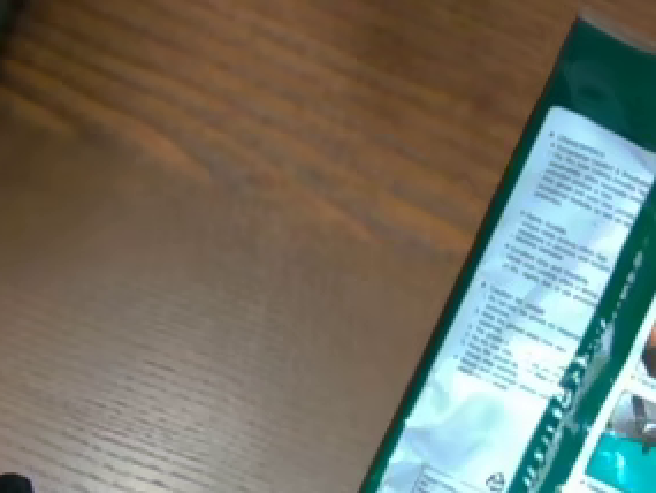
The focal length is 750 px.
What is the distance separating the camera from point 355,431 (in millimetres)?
316

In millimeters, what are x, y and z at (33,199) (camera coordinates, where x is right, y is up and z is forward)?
(-121, 19, 313)

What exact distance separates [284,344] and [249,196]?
2.49 inches

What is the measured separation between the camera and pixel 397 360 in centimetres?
31.6

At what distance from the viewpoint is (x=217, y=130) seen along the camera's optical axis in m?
0.31

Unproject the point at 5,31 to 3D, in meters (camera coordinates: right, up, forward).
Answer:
(-0.131, 0.088, 0.311)

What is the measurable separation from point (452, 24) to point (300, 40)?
0.211 ft

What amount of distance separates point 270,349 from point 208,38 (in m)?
0.13

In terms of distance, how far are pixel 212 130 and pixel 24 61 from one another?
0.08 meters

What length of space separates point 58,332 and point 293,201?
4.39 inches

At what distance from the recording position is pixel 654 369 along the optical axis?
0.30m

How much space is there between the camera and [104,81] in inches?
12.30

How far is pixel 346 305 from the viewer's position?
1.034 ft

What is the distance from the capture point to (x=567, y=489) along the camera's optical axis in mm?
302

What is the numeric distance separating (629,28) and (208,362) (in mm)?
228

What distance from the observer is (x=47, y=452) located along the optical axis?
1.035 ft

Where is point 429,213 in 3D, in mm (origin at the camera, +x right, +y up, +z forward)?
(43, 14, 315)

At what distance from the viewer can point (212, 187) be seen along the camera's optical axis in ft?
1.03
